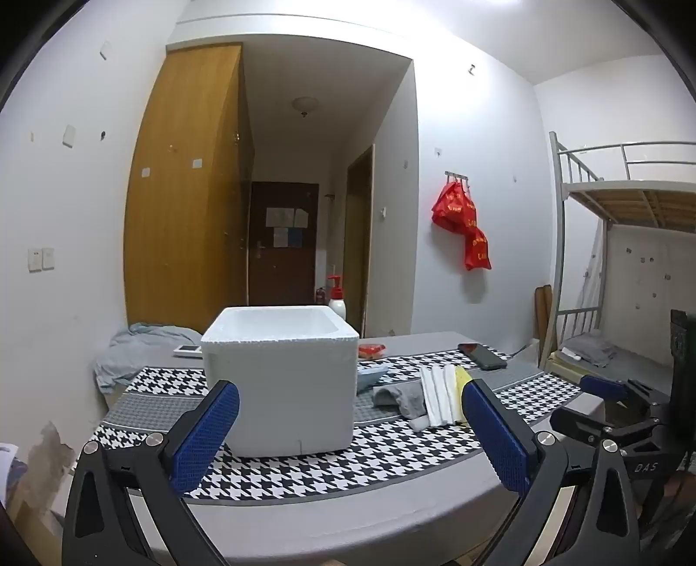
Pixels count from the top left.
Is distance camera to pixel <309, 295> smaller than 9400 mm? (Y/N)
Y
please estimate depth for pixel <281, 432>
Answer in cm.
Roughly 28.8 cm
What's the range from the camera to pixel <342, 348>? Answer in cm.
Roughly 28.9 cm
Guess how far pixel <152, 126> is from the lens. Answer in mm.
Roughly 1072 mm
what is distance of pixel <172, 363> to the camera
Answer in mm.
Roughly 520 mm
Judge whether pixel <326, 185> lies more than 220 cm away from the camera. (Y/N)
Y
